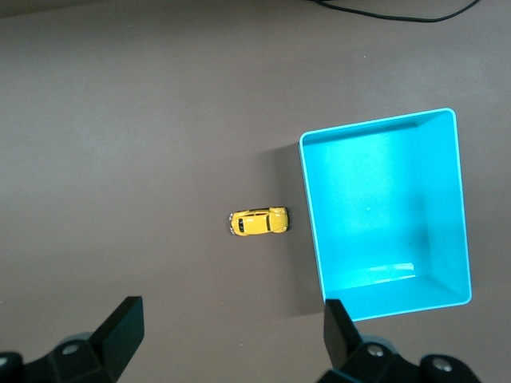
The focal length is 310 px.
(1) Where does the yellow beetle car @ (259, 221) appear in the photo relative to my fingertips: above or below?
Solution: The yellow beetle car @ (259, 221) appears above the fingertips in the photo.
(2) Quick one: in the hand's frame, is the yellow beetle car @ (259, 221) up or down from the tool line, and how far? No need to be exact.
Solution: Shift 0.04 meters down.
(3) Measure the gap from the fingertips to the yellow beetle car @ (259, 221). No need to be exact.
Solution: 0.39 meters in a straight line.
